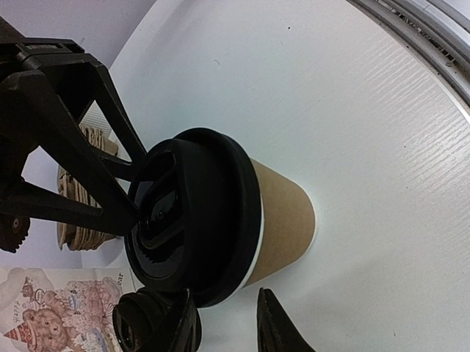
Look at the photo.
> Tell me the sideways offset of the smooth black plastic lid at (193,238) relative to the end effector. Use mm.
left: 12
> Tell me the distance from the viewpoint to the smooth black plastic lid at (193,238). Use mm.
89
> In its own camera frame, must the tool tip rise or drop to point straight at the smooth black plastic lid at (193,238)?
up
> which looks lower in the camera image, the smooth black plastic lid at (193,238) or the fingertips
the fingertips
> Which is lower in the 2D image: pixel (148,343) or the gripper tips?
pixel (148,343)
